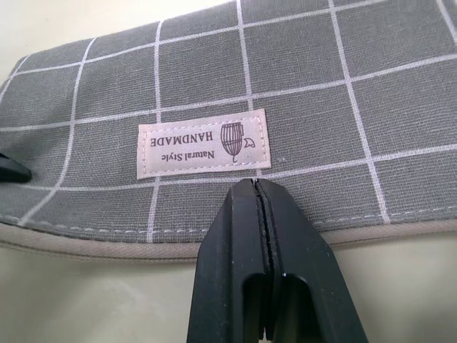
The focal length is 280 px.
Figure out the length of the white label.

I make the white label about 5.3 cm.

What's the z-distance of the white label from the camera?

Depth: 10.9 cm.

